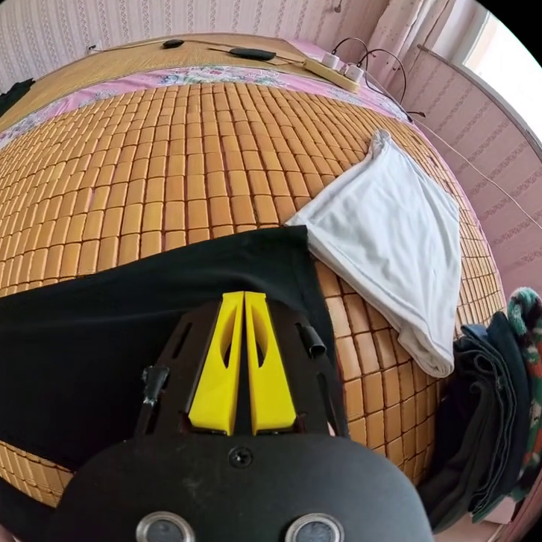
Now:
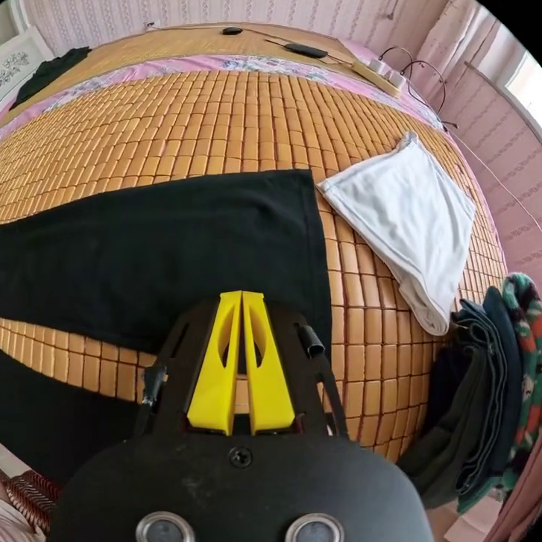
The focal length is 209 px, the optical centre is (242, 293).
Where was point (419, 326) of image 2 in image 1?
[422, 372]
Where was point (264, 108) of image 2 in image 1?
[209, 126]
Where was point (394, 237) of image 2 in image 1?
[387, 276]
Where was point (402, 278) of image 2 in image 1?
[401, 326]
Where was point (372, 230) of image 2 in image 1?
[361, 271]
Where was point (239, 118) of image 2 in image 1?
[179, 144]
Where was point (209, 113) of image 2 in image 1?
[143, 143]
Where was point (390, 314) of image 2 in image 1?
[390, 373]
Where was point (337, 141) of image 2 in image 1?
[302, 156]
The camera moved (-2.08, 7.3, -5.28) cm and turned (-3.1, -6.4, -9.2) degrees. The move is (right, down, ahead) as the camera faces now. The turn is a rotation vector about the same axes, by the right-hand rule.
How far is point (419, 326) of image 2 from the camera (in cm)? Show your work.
Same point in image 1: (422, 372)
Lens distortion: too large to triangulate
Depth by eye ≈ 21.5 cm
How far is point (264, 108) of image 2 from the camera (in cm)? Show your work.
Same point in image 1: (209, 126)
Lens distortion: too large to triangulate
Depth by eye ≈ 30.1 cm
